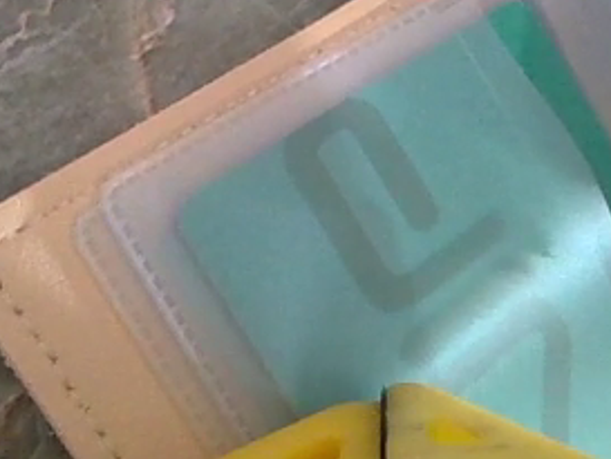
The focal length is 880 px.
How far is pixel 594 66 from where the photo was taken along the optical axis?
4.70 inches

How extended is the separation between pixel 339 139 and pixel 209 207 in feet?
0.057

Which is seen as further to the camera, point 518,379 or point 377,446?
point 518,379

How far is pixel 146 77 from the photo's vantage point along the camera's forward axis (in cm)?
10.0

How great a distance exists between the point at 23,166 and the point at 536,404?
6.7 centimetres

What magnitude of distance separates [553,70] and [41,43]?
0.065 metres

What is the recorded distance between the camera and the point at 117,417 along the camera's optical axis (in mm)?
96

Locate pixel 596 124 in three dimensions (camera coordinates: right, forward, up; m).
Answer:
(0.040, 0.117, 0.014)

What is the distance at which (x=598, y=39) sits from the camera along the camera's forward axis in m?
0.120

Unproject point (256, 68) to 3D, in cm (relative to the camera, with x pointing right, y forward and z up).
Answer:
(-0.6, 10.4, 1.9)

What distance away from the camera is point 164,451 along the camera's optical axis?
0.097 meters

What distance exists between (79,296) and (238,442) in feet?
0.075

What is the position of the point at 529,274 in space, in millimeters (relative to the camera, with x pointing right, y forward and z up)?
(28, 111, -6)

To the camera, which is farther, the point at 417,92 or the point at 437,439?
the point at 417,92

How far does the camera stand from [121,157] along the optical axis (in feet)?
0.319

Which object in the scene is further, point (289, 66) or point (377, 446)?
point (289, 66)

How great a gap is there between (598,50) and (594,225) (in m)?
0.026

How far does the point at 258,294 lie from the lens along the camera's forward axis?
10.0 cm

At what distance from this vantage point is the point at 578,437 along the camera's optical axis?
0.114 m

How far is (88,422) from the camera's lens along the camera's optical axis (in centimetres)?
9.5
